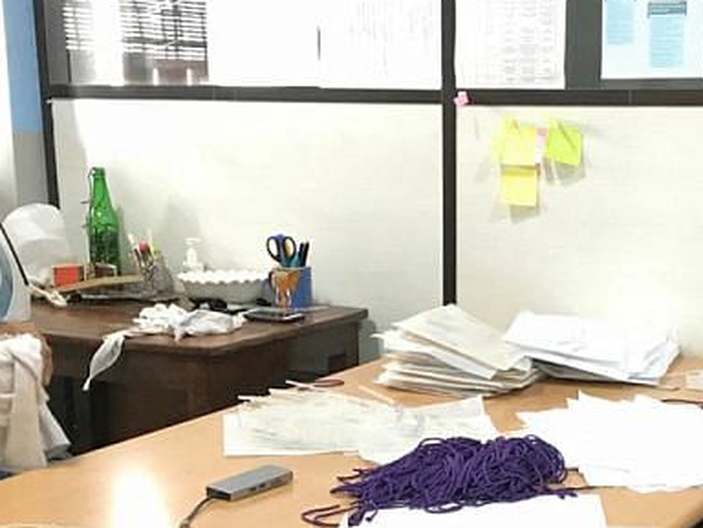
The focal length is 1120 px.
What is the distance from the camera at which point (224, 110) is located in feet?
9.95

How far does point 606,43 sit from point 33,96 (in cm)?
171

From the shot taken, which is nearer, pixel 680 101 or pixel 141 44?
pixel 680 101

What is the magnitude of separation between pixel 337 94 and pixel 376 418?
1.17 meters

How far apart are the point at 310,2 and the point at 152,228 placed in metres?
0.79

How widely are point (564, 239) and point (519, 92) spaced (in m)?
0.35

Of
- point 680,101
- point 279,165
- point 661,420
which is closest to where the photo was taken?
point 661,420

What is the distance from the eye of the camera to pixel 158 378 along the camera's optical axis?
250cm

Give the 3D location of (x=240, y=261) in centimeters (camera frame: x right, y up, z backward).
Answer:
(-29, 1, -306)

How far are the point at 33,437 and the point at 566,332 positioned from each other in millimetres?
1076

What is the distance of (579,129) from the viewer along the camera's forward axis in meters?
2.47

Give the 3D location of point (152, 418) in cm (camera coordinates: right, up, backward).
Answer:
(-44, -35, -259)

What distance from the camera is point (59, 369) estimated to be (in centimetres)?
269

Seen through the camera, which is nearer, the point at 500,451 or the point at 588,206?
the point at 500,451

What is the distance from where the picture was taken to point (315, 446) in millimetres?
1753

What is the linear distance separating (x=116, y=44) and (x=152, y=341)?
1132 millimetres

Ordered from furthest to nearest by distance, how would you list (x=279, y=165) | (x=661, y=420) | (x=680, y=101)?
(x=279, y=165), (x=680, y=101), (x=661, y=420)

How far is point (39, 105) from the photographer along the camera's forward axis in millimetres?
3363

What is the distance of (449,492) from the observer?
55.7 inches

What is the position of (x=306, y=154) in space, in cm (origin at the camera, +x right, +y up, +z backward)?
(-11, 27, -290)

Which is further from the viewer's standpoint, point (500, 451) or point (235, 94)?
point (235, 94)

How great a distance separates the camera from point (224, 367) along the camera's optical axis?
245 cm

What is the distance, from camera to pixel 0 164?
3313 mm
